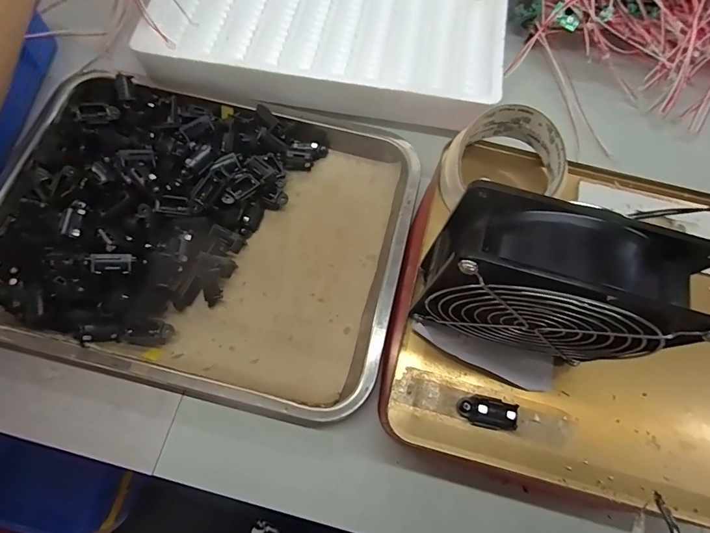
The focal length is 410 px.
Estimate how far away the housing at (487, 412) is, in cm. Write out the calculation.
Endpoints: (456, 406), (517, 419)
Real span ≈ 3.9 cm
Span in the image = sqrt((517 - 456)^2 + (419 - 406)^2) = 62 px
Depth = focal length * real span / span in the image = 410 * 3.9 / 62 = 25.8 cm
